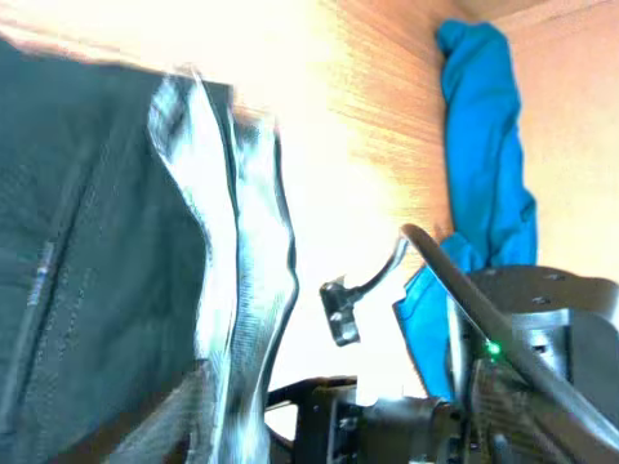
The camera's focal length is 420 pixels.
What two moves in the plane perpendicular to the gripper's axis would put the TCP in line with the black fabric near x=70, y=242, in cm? 14.8 cm left; 3.0 cm down
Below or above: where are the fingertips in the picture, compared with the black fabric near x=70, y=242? below
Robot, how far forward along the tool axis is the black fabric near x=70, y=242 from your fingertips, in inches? 5.0 in
